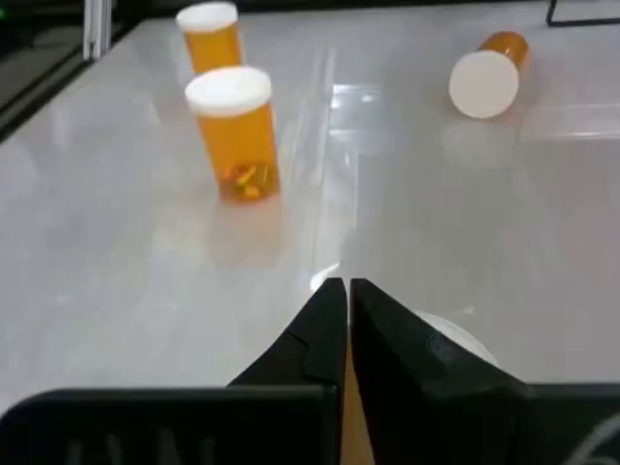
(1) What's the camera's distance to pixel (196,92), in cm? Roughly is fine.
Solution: 22cm
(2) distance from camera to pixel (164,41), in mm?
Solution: 479mm
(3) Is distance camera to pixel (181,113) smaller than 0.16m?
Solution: no
